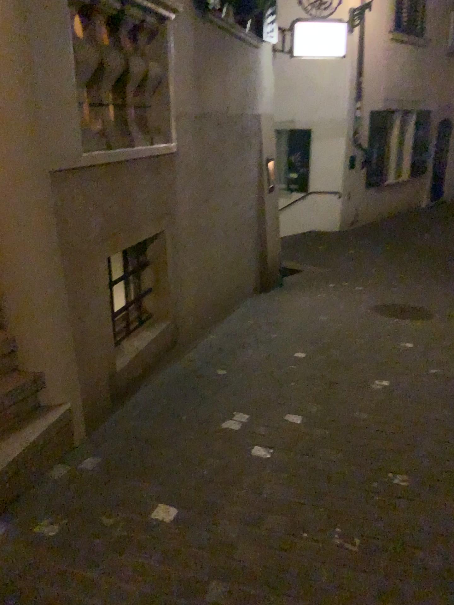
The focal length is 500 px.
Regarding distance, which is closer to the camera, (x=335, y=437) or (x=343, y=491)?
(x=343, y=491)

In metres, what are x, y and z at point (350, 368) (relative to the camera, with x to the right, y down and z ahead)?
(0.98, 0.57, 3.94)

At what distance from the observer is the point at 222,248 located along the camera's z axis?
16.3 feet

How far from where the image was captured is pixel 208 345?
4305 mm

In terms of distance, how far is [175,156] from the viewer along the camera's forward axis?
3643mm

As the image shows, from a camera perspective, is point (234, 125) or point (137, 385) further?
point (234, 125)

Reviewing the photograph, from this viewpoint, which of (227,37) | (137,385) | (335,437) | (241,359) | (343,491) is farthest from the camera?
(227,37)

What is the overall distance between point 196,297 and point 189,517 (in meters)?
2.51

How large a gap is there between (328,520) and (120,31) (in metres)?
2.76

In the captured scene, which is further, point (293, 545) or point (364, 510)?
point (364, 510)

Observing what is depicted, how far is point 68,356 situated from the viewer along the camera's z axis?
2.45 meters

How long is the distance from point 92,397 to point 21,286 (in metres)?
0.80

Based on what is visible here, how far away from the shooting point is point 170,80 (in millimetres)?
3461

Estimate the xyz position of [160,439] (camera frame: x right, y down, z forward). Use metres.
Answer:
(-0.35, 0.78, 2.70)

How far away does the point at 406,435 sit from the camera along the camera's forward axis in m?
2.94

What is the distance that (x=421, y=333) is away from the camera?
493 centimetres

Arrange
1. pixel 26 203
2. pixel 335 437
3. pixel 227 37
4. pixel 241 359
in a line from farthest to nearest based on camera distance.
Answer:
1. pixel 227 37
2. pixel 241 359
3. pixel 335 437
4. pixel 26 203

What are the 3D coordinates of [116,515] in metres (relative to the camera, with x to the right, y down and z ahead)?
(-0.46, 0.91, 2.07)

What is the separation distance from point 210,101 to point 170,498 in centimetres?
333

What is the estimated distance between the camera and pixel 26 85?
2035 mm

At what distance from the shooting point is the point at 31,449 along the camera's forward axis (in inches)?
87.3

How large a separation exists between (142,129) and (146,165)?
0.23 m

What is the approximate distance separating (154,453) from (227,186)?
3.07 metres
